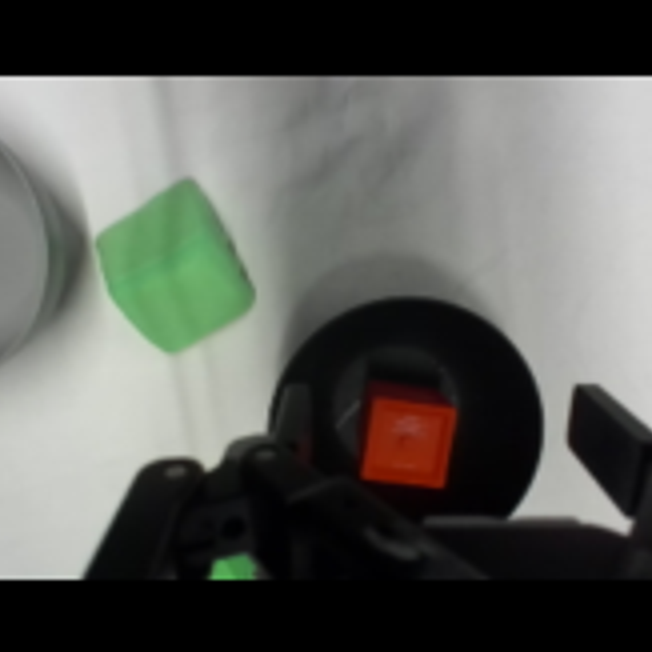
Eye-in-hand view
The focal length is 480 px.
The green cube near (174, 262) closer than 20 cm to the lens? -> No.
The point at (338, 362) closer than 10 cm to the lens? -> No.
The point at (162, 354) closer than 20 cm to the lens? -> No.
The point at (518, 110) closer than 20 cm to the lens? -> No.
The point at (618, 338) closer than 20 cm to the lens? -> No.
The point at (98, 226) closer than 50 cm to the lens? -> Yes.
